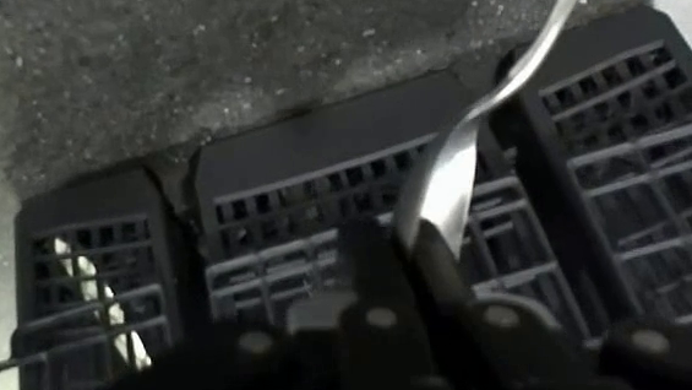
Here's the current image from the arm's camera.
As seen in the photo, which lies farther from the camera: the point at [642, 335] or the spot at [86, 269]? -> The spot at [86, 269].
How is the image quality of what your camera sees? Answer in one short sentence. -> The image is dim and somewhat blurry, with muted colours.
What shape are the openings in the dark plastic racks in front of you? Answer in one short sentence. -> The openings are roughly rectangular, forming a grid.
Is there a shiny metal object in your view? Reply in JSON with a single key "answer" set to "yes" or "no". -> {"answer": "yes"}
